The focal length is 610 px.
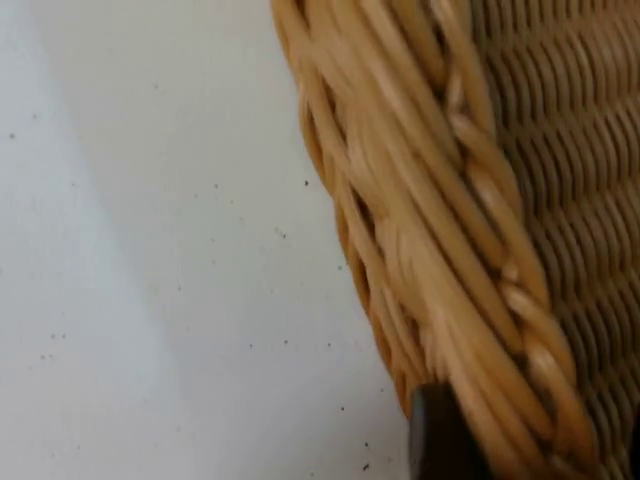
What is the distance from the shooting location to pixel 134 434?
0.132 meters

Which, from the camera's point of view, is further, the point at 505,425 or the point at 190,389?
the point at 190,389

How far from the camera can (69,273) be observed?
0.128 meters

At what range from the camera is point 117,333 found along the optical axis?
0.434 feet

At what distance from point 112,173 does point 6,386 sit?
0.048 m

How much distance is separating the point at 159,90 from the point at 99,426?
0.075 m

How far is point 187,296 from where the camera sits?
140mm

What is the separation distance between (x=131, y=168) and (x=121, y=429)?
56mm

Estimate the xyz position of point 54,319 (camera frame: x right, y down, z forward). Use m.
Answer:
(-0.055, 0.014, 0.127)

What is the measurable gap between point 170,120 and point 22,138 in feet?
0.101

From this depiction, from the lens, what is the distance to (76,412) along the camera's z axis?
128 mm

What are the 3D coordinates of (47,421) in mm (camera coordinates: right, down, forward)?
(-56, 35, 126)

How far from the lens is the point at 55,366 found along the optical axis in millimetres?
127

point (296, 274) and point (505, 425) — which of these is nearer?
point (505, 425)

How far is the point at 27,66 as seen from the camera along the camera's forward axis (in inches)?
5.03

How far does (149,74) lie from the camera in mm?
140

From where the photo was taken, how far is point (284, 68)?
0.490 ft

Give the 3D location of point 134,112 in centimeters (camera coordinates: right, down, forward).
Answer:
(-4.2, -3.1, 13.8)

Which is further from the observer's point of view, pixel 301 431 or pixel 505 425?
pixel 301 431

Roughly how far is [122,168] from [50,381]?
0.047 meters

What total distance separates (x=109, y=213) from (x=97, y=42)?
0.124ft
